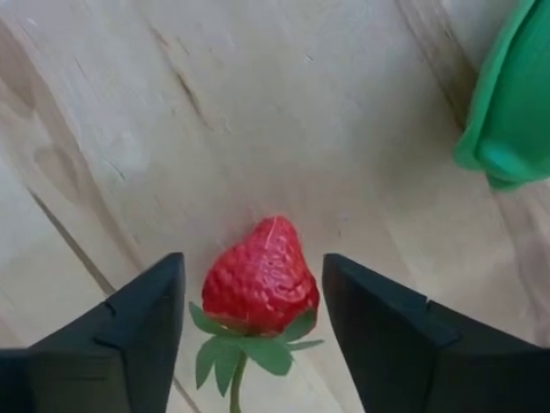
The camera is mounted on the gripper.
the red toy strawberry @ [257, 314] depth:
9.0 cm
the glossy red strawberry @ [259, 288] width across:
2.9 cm
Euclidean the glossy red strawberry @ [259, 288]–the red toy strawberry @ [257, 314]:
0.6 cm
